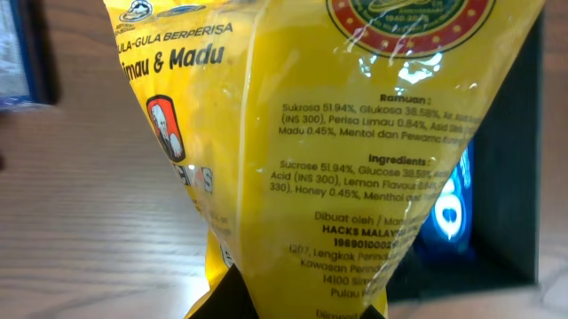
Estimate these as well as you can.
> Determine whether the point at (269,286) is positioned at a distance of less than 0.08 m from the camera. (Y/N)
Y
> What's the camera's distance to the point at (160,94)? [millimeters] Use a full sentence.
The point at (160,94) is at a depth of 86 mm.
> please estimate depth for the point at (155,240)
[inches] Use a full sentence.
The range from the camera to the point at (155,240) is 9 in.
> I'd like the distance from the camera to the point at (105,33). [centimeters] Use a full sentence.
The distance between the lens and the point at (105,33) is 21 cm.
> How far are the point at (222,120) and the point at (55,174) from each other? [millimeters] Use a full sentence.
The distance separating the point at (222,120) and the point at (55,174) is roughly 208 mm.
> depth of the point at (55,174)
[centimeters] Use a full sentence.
In camera coordinates, the point at (55,174) has a depth of 21 cm.
